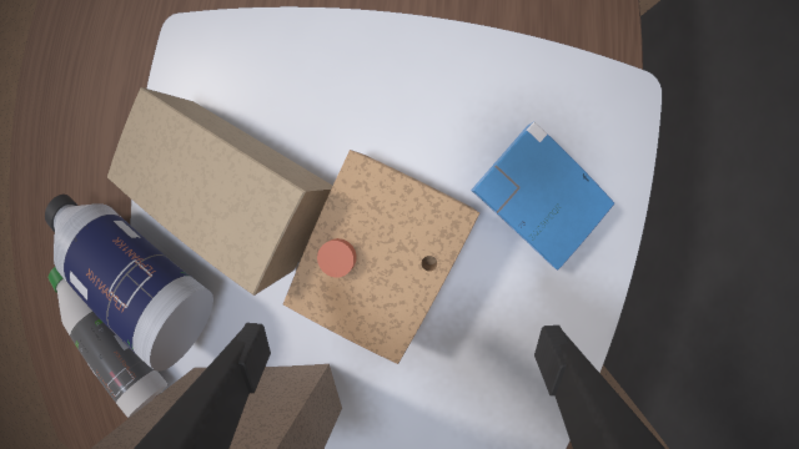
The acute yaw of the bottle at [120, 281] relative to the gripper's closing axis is 30°.
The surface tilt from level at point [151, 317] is 32°.
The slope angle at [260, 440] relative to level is 90°.
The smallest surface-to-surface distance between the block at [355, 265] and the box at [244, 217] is 0.5 cm.
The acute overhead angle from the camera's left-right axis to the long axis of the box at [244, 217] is 31°.
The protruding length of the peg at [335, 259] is 0.6 cm.
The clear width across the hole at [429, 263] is 0.8 cm.
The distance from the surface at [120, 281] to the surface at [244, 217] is 9.9 cm.
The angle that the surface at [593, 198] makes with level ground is 0°.
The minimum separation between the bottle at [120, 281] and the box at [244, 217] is 3.4 cm.
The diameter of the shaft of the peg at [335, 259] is 1.8 cm.
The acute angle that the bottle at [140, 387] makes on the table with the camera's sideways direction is 48°.
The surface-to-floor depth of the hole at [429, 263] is 1.4 cm.
